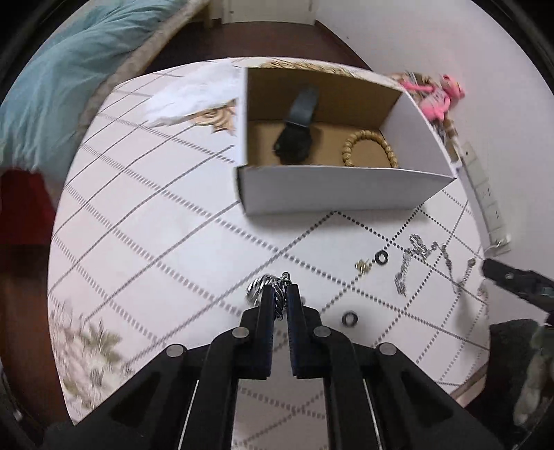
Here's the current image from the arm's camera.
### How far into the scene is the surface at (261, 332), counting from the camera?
The z-distance from the camera to the surface at (261, 332) is 0.079 meters.

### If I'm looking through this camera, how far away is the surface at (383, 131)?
The camera is separated from the surface at (383, 131) by 0.217 meters.

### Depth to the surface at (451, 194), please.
In camera coordinates, the surface at (451, 194) has a depth of 0.215 meters.

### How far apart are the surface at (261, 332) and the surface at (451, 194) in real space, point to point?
The surface at (261, 332) and the surface at (451, 194) are 0.295 meters apart.

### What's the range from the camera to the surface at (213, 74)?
The range from the camera to the surface at (213, 74) is 0.220 meters.

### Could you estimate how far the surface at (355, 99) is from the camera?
Along the camera's viewing axis, the surface at (355, 99) is 0.183 meters out.

